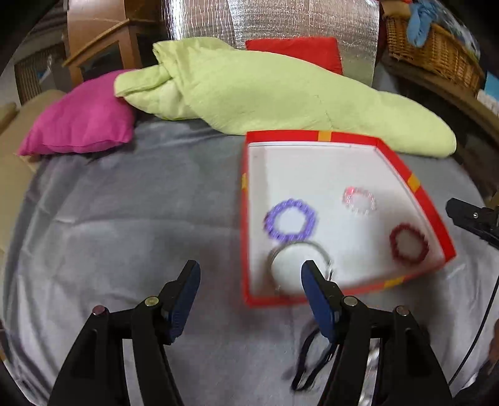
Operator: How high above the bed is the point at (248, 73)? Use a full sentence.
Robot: Measured up from the bed, the point at (248, 73) is at 122 mm.
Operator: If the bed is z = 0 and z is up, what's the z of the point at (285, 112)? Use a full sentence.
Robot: Relative to the bed, the height of the point at (285, 112) is 45 mm.
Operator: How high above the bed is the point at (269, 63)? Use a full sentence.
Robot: The point at (269, 63) is 137 mm above the bed.
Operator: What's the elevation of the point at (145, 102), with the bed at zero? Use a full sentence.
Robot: Relative to the bed, the height of the point at (145, 102) is 102 mm.
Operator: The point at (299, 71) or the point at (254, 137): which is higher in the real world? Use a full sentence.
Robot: Of the point at (299, 71) and the point at (254, 137), the point at (299, 71) is higher.
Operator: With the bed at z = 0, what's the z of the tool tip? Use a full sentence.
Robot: The tool tip's height over the bed is 55 mm.
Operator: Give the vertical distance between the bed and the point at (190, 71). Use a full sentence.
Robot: The point at (190, 71) is 143 mm above the bed.
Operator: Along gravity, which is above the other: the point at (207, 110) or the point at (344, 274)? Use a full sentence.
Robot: The one that's higher is the point at (207, 110).
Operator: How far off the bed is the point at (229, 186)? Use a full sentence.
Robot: Measured up from the bed, the point at (229, 186) is at 0 mm.
